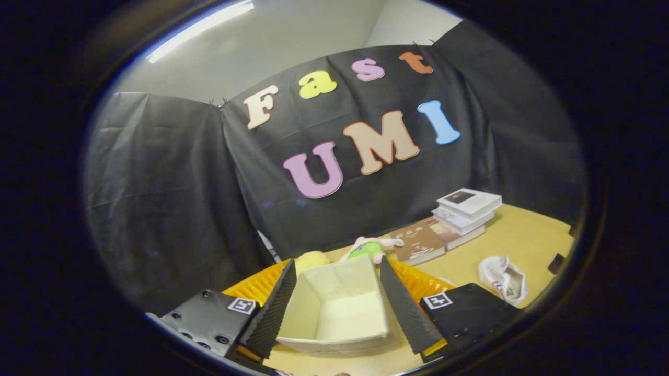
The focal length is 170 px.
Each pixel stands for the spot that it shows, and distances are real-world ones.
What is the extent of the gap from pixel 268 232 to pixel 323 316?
764 mm

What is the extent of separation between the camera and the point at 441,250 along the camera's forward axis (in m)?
0.466

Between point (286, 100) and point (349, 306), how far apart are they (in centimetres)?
122.3

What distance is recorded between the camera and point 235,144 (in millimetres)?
983

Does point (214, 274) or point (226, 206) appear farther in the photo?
point (226, 206)

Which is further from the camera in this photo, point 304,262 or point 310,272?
point 304,262

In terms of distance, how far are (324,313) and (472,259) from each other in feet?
1.584

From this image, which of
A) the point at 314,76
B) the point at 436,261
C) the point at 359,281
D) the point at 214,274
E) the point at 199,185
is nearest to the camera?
the point at 359,281

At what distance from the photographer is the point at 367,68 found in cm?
79.8

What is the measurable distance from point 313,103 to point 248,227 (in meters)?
0.954

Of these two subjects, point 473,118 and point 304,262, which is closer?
point 304,262

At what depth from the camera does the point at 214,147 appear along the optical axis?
0.884 m

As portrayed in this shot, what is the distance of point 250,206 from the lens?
99.5 centimetres

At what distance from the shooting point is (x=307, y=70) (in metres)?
0.843

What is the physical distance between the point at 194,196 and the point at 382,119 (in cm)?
115.2

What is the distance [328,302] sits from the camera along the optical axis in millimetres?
420

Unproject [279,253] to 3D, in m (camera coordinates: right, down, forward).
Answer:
(-0.384, 0.441, 1.022)

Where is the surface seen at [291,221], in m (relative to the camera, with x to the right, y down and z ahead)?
(-0.284, 0.191, 1.013)

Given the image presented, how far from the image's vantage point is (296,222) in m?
1.011

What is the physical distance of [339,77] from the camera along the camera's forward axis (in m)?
0.830

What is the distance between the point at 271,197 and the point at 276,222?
0.186 metres

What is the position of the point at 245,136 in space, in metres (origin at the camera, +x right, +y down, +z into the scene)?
(-0.623, -0.449, 0.975)

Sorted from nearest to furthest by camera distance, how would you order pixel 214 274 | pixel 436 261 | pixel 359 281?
1. pixel 359 281
2. pixel 436 261
3. pixel 214 274
